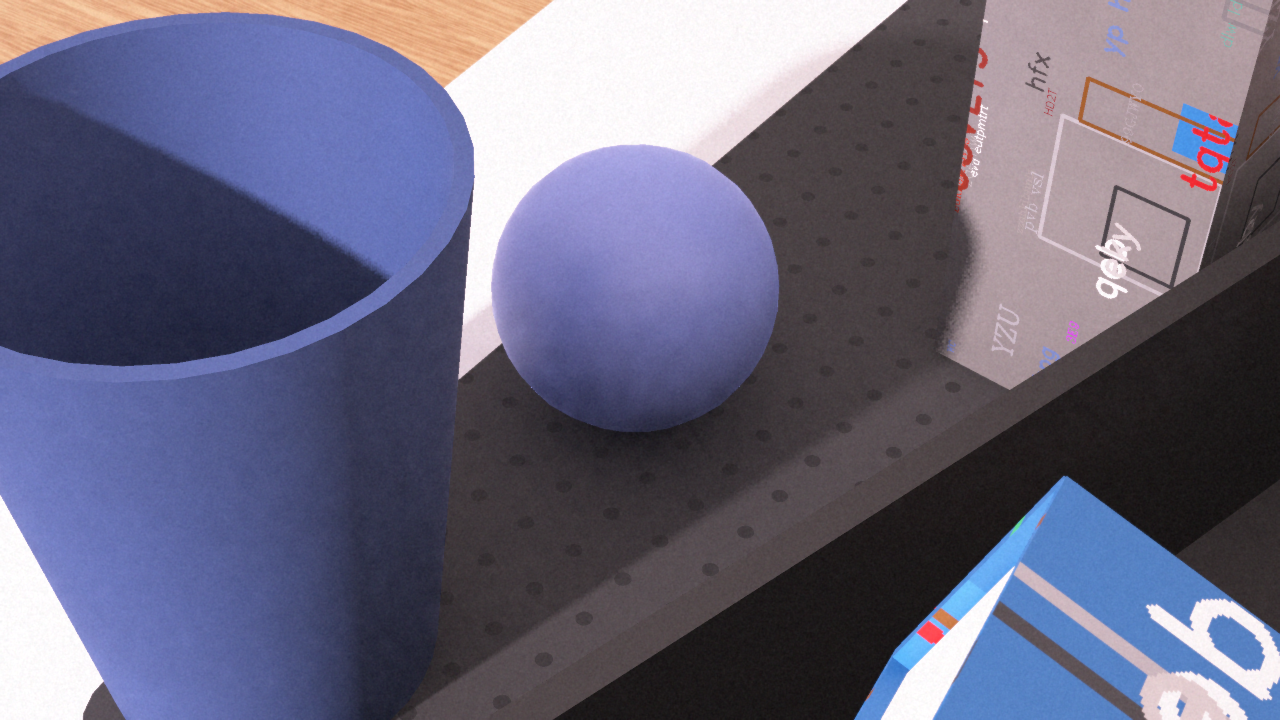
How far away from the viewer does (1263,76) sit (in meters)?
0.316

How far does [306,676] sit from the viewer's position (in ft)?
0.991

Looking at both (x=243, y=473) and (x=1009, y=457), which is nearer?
(x=243, y=473)

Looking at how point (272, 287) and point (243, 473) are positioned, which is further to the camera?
point (272, 287)

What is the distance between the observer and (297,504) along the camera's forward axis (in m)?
0.268

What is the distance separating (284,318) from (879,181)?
0.165 meters

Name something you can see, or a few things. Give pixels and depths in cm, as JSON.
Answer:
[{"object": "cup", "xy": [267, 456], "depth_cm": 25.7}]

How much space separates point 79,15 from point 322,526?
146.8cm

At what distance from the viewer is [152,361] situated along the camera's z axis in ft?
1.087

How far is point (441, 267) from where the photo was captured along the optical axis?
10.29 inches

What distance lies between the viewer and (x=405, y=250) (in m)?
0.309

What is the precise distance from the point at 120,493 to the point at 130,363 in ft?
0.242

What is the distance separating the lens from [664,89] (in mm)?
470

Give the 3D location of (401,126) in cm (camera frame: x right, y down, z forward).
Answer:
(-3.8, -3.7, 29.6)

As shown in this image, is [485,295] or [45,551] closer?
[45,551]

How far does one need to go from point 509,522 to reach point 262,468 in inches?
4.31

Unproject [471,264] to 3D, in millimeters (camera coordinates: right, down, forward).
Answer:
(-38, -21, 421)

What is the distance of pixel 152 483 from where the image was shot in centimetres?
25.7
